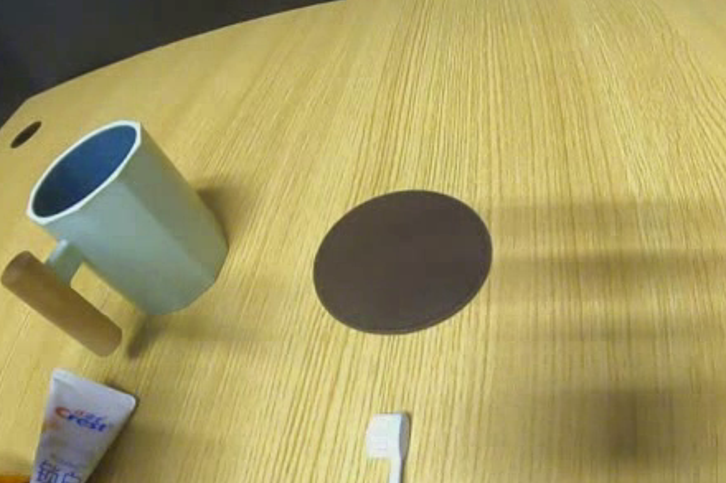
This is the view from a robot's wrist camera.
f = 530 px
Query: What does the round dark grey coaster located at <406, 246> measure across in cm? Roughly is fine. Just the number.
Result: 9
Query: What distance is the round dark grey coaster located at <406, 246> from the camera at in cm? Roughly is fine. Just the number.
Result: 27
